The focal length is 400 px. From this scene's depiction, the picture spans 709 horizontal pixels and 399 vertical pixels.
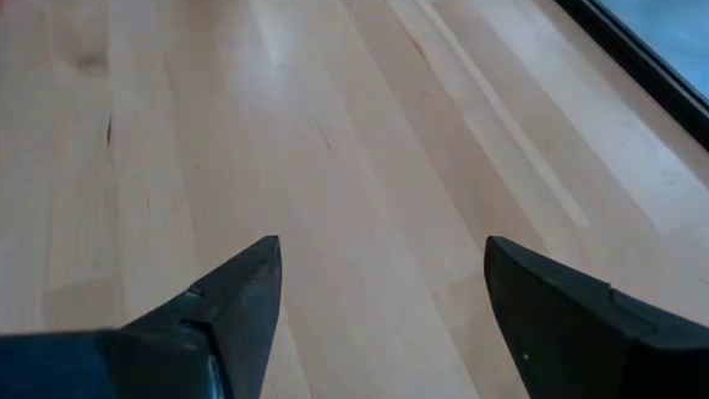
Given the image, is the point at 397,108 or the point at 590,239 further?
the point at 397,108

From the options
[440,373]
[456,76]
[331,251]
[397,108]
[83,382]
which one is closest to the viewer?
[83,382]

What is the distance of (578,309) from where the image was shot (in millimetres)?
72

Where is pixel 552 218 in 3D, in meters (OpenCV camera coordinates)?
(0.149, 0.014, 0.303)

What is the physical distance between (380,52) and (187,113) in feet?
0.621

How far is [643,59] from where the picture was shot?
38.7cm

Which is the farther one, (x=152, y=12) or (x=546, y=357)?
(x=152, y=12)

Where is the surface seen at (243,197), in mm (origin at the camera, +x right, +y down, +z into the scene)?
(-82, -1, 291)

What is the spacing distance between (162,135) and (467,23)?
0.324 metres

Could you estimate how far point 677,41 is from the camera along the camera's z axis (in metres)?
1.963

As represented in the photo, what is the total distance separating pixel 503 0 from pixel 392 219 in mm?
322

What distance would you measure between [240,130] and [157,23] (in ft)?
0.555

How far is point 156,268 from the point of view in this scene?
0.845 ft

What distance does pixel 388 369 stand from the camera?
9.37 inches

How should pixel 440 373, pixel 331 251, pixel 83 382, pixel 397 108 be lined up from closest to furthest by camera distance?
pixel 83 382, pixel 440 373, pixel 331 251, pixel 397 108

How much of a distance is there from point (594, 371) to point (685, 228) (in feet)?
1.048

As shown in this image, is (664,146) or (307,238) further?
(664,146)

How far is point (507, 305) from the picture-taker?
0.313ft

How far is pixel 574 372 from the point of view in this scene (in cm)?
7.3

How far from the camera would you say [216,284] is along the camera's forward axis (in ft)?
0.245

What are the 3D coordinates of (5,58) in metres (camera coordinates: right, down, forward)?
(-0.315, -0.127, 0.346)

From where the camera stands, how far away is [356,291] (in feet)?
0.855

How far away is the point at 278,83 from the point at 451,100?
0.513 feet
